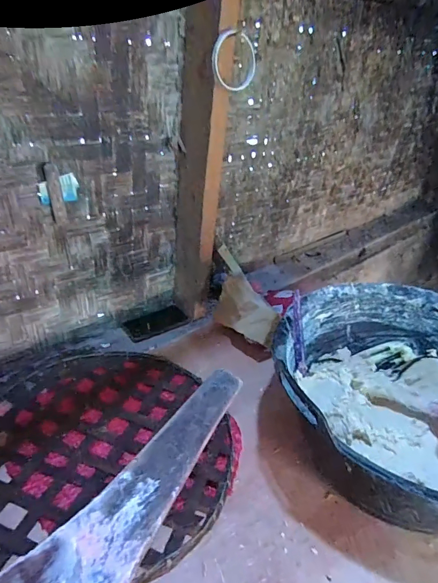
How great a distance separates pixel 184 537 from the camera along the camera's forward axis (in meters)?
0.502

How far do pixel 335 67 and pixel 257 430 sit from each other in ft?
3.072

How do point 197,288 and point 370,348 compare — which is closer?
point 370,348

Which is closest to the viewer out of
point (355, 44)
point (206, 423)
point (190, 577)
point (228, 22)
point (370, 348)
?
point (206, 423)

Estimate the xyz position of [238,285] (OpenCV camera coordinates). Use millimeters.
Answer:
(40, -13, 805)

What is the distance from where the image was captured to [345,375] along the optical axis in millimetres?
652

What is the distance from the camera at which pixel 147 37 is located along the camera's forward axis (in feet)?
2.266

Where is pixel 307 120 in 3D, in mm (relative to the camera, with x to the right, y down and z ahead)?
(234, -455, 1046)

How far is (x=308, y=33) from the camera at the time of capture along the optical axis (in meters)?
0.923

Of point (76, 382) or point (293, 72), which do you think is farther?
point (293, 72)

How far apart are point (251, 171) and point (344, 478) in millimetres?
738

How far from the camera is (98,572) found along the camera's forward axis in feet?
0.548

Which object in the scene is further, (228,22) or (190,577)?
(228,22)

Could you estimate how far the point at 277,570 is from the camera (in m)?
0.481

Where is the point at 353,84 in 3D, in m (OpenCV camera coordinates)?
(0.382, -0.588, 1.118)

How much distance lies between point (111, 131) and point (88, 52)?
0.133 m

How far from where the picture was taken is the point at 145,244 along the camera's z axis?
0.925 meters

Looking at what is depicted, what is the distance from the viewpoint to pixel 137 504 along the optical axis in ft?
0.607

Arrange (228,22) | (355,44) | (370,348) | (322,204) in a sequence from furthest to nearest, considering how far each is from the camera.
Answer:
(322,204) → (355,44) → (370,348) → (228,22)

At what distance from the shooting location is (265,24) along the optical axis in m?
0.828

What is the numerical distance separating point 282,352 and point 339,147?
86.2 cm

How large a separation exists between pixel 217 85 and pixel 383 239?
41.53 inches

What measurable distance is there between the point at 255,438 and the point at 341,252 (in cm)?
94.4
